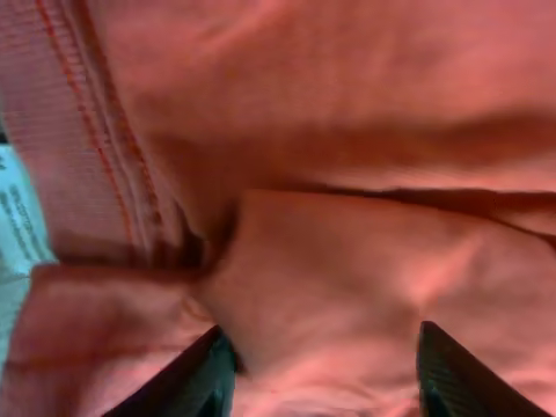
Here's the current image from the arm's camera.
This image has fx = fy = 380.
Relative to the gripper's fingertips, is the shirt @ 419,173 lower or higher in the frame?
higher
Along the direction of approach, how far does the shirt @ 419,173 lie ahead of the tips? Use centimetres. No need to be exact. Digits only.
2
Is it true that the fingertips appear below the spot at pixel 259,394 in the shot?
no
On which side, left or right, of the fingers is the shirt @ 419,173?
right
